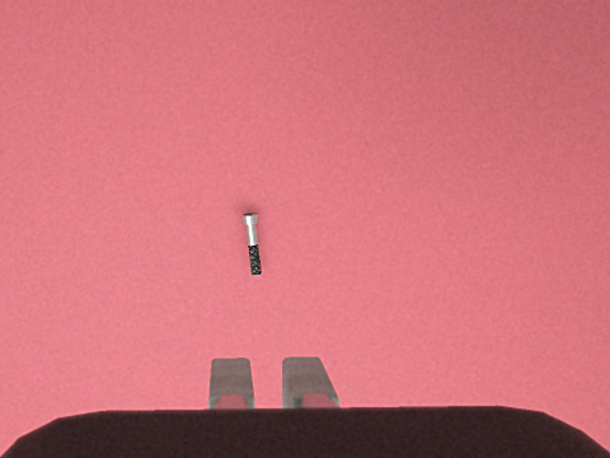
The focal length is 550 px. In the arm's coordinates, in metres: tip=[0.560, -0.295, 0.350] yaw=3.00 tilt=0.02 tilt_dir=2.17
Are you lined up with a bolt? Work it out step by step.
Bolt: at (252, 242)
Going straight down, the gripper lands at: (235, 233)
Offset right in the image ≈ 0.012 m
Offset up in the image ≈ -0.005 m
Image right, in the arm's axes = (cos(yaw), sin(yaw)) = (cos(3.00), sin(3.00)) = (-0.990, 0.141)
Image up, in the arm's axes = (-sin(yaw), cos(yaw)) = (-0.141, -0.990)
Move = offset right × image right + offset up × image up = 0.012 × (-0.990, 0.141) + (-0.005) × (-0.141, -0.990) = (-0.011, 0.007) m
New position = tip + move = (0.560, -0.295) + (-0.011, 0.007) = (0.549, -0.288) m
Distance to move = √((-0.011)² + 0.007²) = 0.013 m
Lined up (within 0.02 m)? 0.013 < 0.02, so yes
